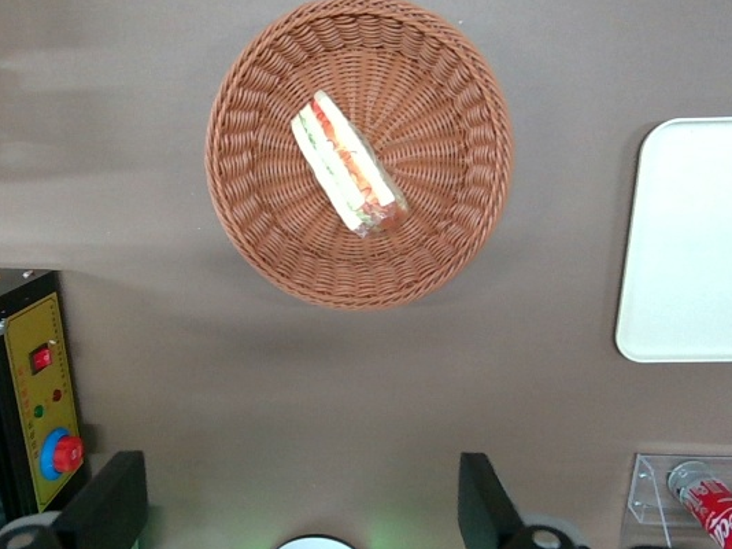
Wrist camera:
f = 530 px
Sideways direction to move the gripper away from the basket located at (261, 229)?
Right.

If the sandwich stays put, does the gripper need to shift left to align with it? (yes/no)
No.

